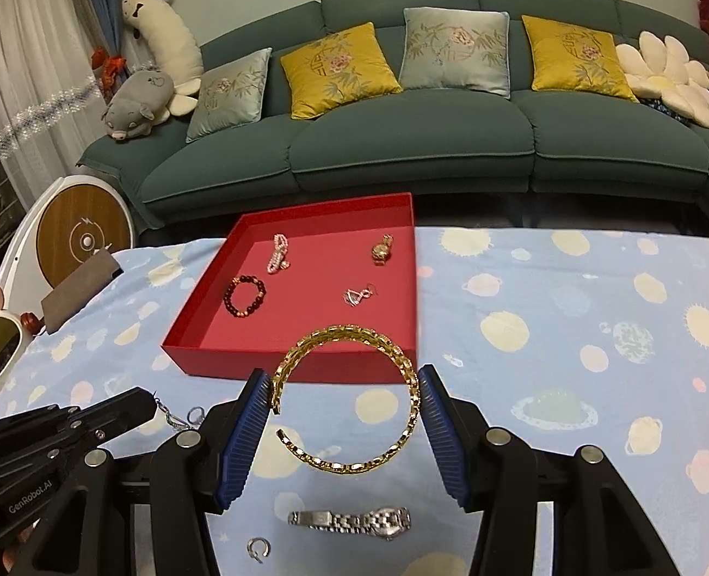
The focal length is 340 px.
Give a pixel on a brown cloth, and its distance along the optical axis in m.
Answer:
(80, 286), 0.502 m

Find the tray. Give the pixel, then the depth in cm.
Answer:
(210, 354), 27.5 cm

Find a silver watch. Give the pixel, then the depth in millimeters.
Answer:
[349,523], 188 millimeters

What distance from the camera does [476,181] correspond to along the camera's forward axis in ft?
2.821

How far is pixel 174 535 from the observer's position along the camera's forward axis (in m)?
0.043

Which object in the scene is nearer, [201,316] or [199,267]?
[201,316]

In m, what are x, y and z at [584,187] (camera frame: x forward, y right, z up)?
(0.758, 0.656, 0.283)

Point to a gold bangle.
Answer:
[341,336]

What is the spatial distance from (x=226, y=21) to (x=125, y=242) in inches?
50.81

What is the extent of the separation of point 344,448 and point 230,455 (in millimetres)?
183

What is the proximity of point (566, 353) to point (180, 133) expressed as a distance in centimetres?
163.8

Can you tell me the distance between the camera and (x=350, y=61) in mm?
1047

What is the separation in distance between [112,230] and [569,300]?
4.688ft

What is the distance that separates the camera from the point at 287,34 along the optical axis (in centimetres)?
120.4

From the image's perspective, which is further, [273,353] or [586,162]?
[586,162]

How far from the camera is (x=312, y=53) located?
1090 mm

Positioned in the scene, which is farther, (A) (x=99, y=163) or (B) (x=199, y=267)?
(A) (x=99, y=163)

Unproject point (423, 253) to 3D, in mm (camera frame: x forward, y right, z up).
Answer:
(387, 81, 40)

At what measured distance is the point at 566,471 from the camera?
65 mm

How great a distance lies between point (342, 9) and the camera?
1107mm

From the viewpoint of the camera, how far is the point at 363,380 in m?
0.268
